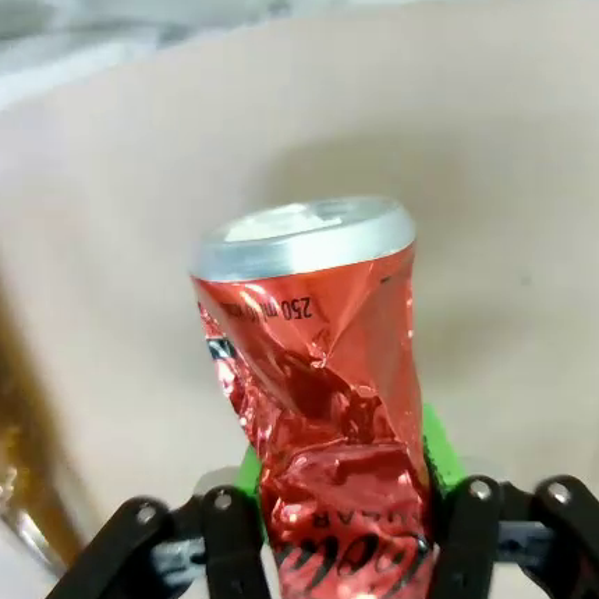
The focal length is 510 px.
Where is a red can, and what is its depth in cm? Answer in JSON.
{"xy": [304, 283], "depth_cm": 9.6}
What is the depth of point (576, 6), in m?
0.13
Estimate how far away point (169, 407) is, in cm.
19.7
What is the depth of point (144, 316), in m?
0.18
